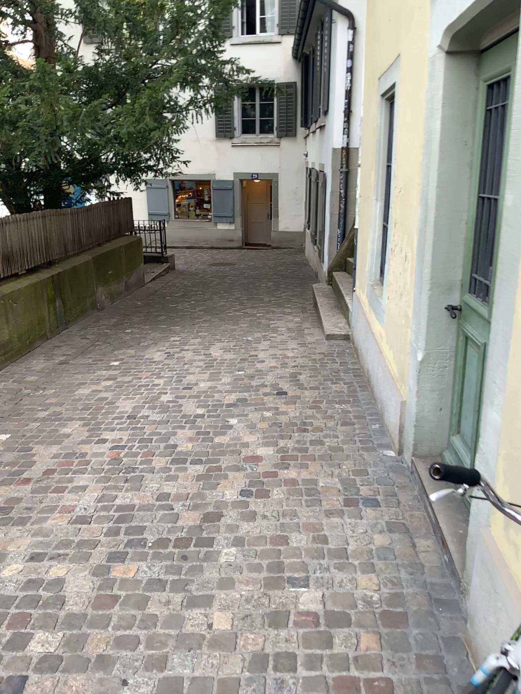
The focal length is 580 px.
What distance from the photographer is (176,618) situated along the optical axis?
215cm

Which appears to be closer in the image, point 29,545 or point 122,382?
point 29,545

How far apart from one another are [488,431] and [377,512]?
978 mm

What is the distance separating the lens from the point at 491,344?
2021mm

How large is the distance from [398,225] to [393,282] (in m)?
0.36

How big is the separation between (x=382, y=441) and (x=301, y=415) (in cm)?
68

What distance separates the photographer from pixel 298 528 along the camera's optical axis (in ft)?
8.82

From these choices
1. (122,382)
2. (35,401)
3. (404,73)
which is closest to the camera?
(404,73)

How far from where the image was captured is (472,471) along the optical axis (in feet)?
3.61

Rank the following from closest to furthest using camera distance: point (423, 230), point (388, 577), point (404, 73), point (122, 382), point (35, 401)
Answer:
1. point (388, 577)
2. point (423, 230)
3. point (404, 73)
4. point (35, 401)
5. point (122, 382)

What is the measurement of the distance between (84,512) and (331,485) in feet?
4.20

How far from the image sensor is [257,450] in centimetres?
355

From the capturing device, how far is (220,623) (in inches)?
83.3

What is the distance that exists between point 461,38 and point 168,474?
260 centimetres

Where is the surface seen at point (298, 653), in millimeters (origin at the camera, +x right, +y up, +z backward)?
(133, -1065, -1953)

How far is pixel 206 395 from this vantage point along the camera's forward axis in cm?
453

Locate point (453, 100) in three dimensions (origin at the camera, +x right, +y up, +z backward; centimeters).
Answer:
(86, 106, -256)

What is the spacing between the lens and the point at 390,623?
2.06 m

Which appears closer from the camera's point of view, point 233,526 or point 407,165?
point 233,526

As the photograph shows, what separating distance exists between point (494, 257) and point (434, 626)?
4.59 ft

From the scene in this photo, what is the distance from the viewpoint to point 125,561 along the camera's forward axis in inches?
98.7

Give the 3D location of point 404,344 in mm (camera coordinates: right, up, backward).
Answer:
(851, -29, -3383)

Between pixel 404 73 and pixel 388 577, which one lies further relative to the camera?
pixel 404 73
